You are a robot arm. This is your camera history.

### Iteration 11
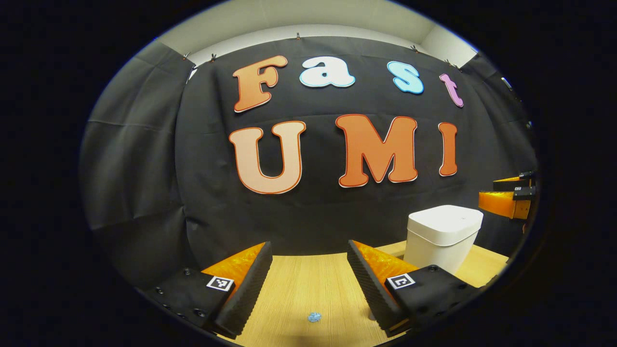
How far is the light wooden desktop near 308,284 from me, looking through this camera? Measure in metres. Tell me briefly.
That's 0.454 metres.
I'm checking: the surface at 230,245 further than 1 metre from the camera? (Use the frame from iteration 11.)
no
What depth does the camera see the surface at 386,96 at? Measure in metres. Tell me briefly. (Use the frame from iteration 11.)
I'd say 0.557 metres.

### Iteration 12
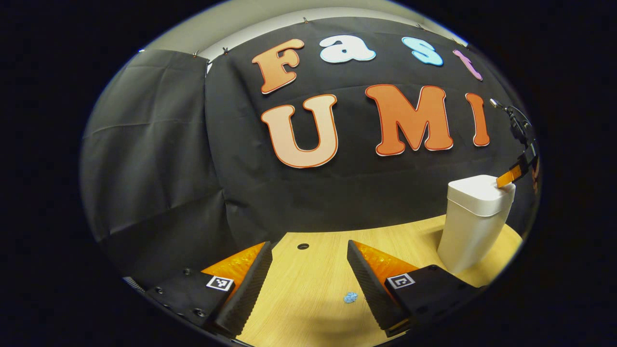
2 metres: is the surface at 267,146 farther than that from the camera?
no

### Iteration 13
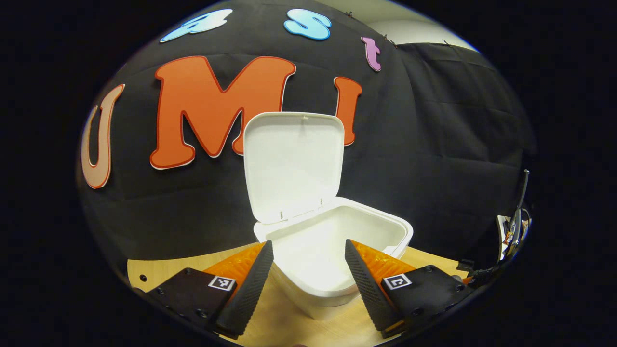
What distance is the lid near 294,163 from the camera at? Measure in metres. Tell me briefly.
Around 0.268 metres.
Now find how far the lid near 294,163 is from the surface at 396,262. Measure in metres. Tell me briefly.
Best guess: 0.228 metres.
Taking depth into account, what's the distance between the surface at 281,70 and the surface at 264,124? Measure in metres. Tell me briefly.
Close to 0.277 metres.
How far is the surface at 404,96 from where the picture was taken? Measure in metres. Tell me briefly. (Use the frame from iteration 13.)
0.534 metres, roughly.
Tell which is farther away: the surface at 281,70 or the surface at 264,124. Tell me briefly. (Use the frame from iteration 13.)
The surface at 281,70 is farther.
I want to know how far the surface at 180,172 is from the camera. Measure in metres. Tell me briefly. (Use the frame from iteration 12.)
The depth is 0.446 metres.
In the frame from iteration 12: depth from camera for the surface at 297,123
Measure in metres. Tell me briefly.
I'd say 0.592 metres.
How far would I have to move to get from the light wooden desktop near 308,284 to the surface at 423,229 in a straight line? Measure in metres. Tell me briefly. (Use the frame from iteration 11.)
Straight line: 0.459 metres.
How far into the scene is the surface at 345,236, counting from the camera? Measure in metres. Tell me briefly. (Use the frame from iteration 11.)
Roughly 0.648 metres from the viewpoint.
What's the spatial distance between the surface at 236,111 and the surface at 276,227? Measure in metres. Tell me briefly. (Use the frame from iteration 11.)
Looks like 0.625 metres.
